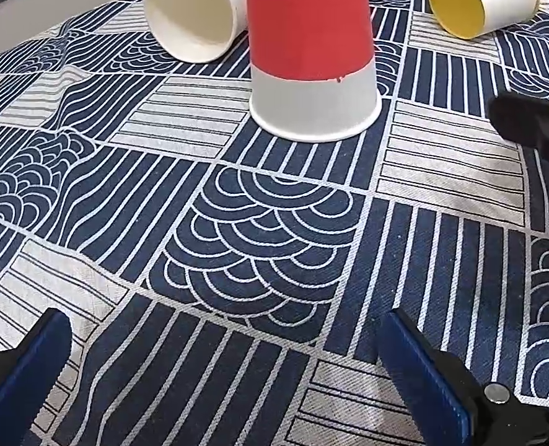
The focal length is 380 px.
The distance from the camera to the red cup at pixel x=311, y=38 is 15 cm.
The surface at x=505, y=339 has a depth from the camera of 12 cm.
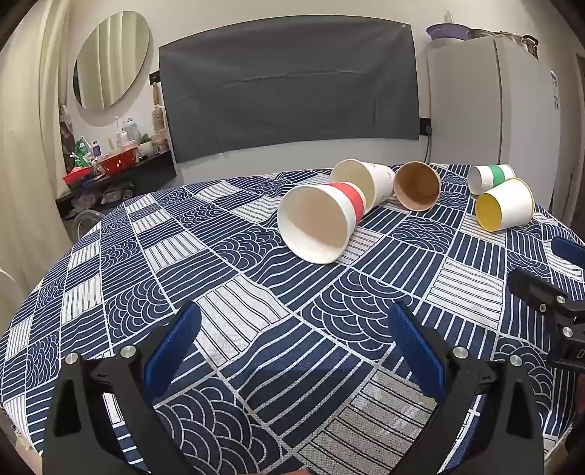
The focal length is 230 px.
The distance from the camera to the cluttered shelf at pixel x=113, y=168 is 65 cm.
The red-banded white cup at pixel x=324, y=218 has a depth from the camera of 21 cm.
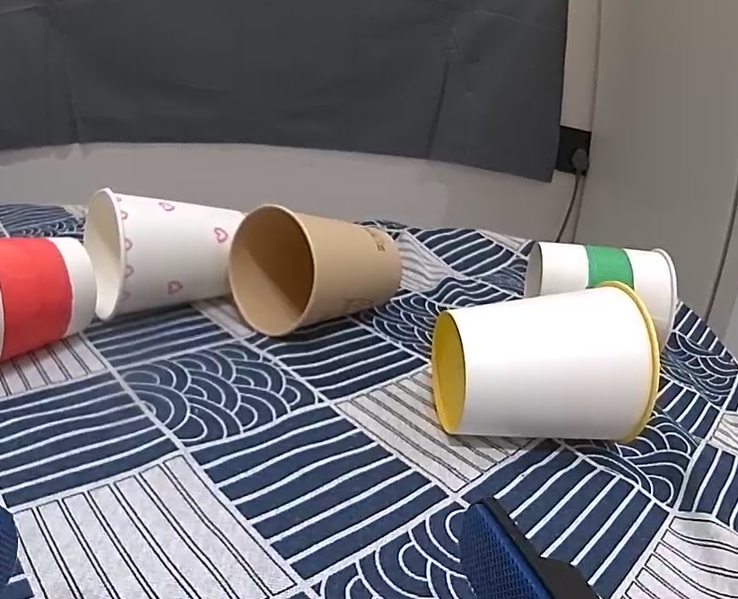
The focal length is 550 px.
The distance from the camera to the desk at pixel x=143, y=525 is 16 cm.
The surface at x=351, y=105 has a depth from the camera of 96 cm.
